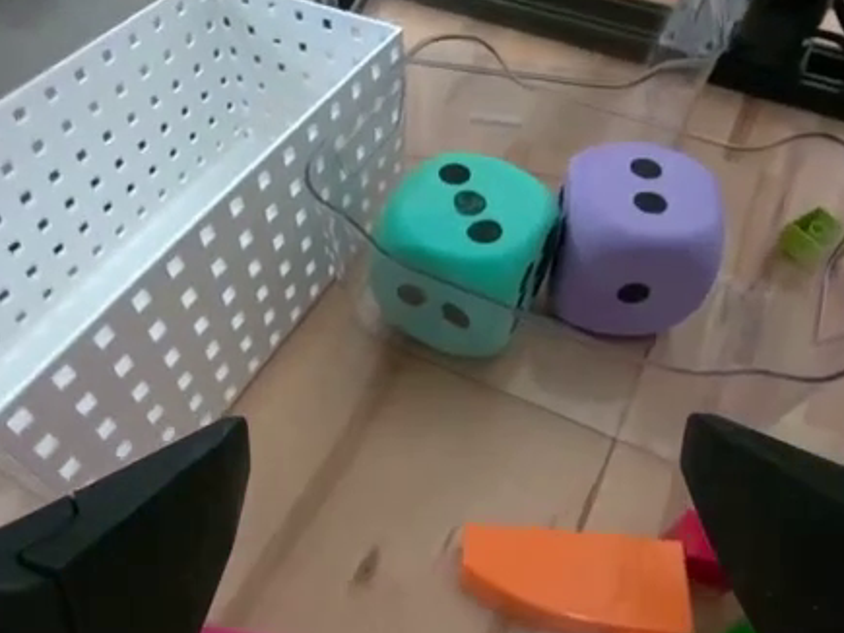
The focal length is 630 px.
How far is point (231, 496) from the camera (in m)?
0.098
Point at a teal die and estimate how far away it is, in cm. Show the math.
Position in the image: (470, 218)
Edge pixels: (416, 339), (505, 161)
Apparent size = √((505 - 416)² + (339 - 161)²) = 199 px
Actual size ≈ 10.8 cm
Depth = focal length · actual size / apparent size = 630 · 10.8 / 199 = 34.2 cm
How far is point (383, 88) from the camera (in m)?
0.345
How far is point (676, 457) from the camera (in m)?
0.329
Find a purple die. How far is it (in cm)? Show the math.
Position in the image: (637, 266)
Edge pixels: (629, 335), (652, 144)
Apparent size = √((652 - 629)² + (335 - 144)²) = 192 px
Actual size ≈ 10.7 cm
Depth = focal length · actual size / apparent size = 630 · 10.7 / 192 = 35.1 cm
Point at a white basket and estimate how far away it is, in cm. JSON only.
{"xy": [64, 276], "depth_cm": 37.2}
